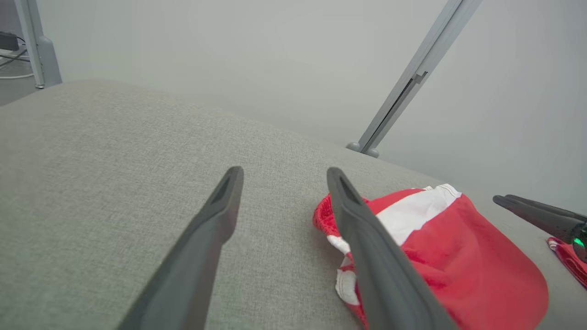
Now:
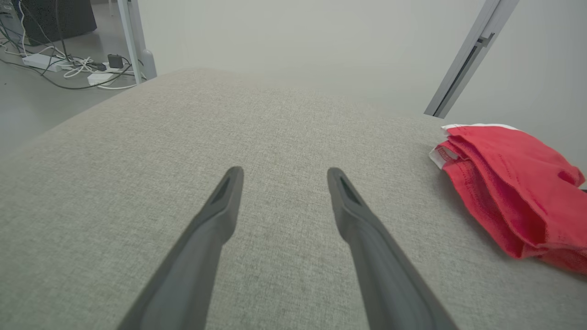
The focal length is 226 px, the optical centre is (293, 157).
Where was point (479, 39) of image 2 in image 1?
[413, 77]
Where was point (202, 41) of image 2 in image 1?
[119, 36]
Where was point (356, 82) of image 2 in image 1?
[298, 104]
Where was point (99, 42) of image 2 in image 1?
out of view
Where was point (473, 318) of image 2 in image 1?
out of view
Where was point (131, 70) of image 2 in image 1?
[27, 56]
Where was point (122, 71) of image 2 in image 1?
[16, 55]
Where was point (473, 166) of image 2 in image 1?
hidden
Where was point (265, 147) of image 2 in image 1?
[161, 238]
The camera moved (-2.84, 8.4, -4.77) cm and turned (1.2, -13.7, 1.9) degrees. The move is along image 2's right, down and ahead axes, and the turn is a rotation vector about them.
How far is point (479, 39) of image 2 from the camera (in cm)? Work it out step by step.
Match in image 1: (413, 77)
Lens distortion: too large to triangulate
Depth ≈ 56.5 cm
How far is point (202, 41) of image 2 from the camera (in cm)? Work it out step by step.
Match in image 1: (119, 36)
Lens distortion: too large to triangulate
Depth ≈ 73.5 cm
